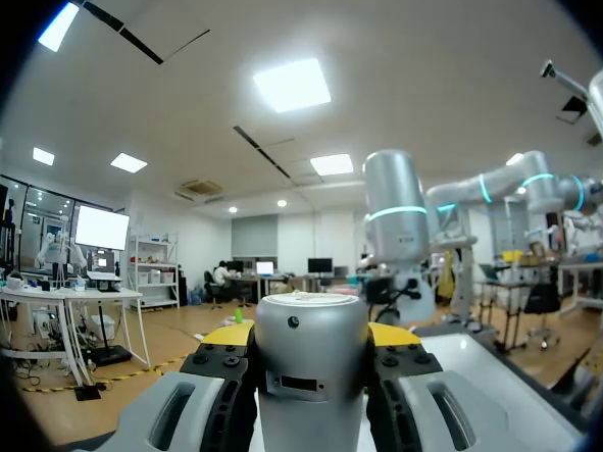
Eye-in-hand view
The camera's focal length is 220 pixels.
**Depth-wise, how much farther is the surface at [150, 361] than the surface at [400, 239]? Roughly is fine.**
1.2 m

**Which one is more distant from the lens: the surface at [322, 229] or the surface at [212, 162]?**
The surface at [322, 229]

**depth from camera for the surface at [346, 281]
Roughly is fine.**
4.8 m

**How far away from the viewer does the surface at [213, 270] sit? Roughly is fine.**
5.5 m

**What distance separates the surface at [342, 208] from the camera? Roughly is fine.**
5.1 m

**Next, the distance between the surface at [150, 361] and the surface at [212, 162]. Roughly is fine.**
2.9 m

